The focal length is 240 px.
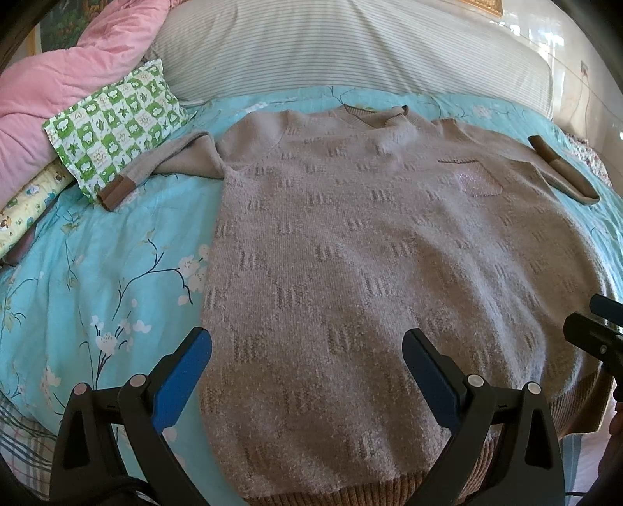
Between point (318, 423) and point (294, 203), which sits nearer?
point (318, 423)

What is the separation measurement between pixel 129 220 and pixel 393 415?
1.292ft

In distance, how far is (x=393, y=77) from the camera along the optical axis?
0.49 m

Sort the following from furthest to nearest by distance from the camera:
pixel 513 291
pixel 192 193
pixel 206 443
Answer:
pixel 192 193, pixel 513 291, pixel 206 443

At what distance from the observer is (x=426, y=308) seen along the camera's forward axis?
0.16m

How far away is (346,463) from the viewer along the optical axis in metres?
0.11

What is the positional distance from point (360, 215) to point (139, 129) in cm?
49.7

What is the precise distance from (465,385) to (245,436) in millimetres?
132

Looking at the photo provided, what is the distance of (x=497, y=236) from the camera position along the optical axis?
0.685 ft

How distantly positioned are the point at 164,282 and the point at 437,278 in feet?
0.82

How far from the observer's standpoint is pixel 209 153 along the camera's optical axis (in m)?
0.33

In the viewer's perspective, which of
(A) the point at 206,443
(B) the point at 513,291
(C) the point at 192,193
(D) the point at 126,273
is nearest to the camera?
(A) the point at 206,443

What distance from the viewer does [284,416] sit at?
0.13 meters

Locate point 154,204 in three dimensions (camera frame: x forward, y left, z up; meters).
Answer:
(0.298, 0.228, 0.083)

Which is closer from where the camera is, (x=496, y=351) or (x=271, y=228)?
(x=496, y=351)

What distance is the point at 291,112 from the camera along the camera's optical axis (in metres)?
0.39

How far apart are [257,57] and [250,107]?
0.17 meters

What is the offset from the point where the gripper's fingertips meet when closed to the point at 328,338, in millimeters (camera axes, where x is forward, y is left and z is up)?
(29, -14, -19)

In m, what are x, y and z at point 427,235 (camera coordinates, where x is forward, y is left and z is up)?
(0.213, -0.116, 0.024)

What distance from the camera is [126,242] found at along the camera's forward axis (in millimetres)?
253

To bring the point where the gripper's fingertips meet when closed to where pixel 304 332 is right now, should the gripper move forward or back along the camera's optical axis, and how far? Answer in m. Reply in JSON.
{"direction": "forward", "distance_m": 0.034}

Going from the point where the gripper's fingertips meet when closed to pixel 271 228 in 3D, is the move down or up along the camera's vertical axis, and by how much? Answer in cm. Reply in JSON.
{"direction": "up", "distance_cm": 6.7}

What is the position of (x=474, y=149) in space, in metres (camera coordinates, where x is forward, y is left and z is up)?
(0.330, -0.306, 0.204)

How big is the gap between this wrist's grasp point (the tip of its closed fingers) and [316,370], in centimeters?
4.1

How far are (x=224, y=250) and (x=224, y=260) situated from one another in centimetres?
1.3

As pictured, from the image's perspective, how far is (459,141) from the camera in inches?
14.07

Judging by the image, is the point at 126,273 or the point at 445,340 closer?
the point at 445,340
